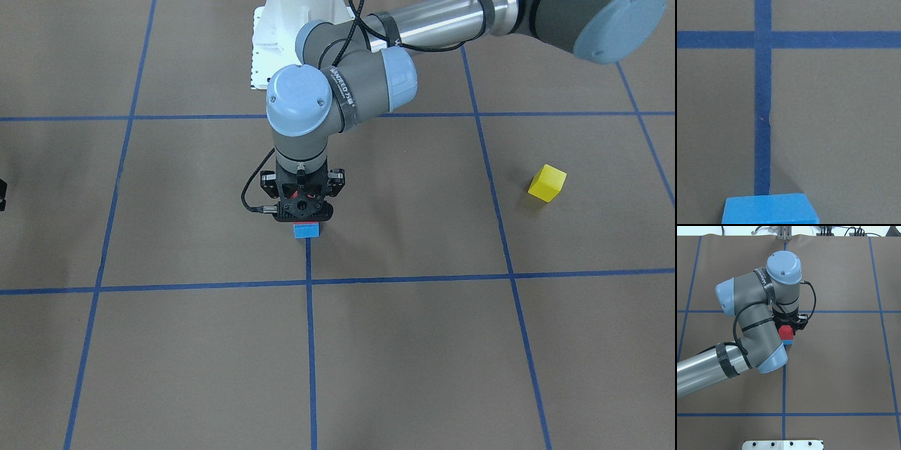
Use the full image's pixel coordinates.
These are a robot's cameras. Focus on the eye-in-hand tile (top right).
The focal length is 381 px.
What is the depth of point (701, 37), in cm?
22.5
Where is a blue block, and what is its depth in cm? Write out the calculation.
Pixel: (770, 216)
Opposite edges: (722, 216), (816, 212)
Apparent size = √((816 - 722)² + (216 - 212)²) = 94 px
True size ≈ 5.0 cm
Depth = focal length × true size / apparent size = 381 × 5.0 / 94 = 20.3 cm
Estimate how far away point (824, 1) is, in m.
0.224
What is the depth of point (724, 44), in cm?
22.6
